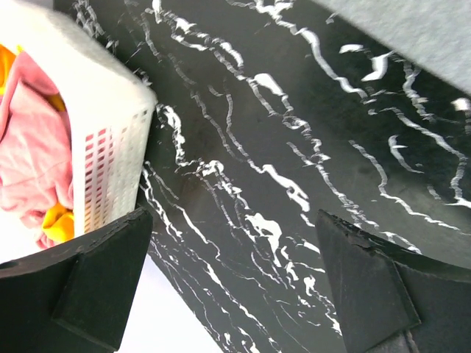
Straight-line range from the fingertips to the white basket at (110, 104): 17.6 cm.
